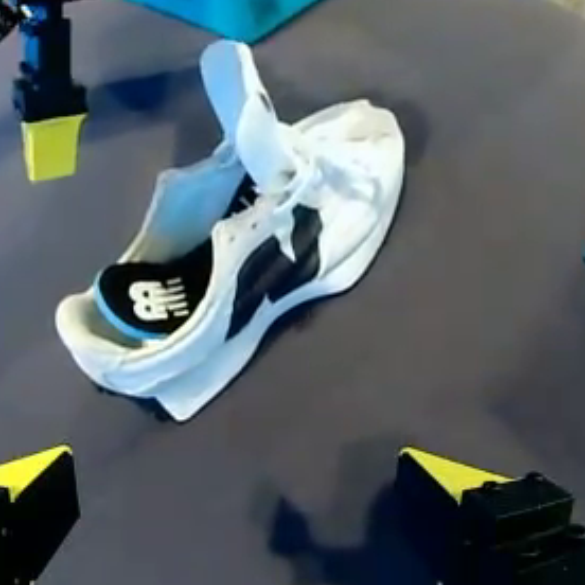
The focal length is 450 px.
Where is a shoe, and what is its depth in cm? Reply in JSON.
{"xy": [272, 227], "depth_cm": 26.0}
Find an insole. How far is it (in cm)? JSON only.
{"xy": [145, 297], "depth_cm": 27.5}
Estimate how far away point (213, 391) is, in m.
0.312
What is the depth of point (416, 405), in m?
0.276
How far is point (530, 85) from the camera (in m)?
0.335
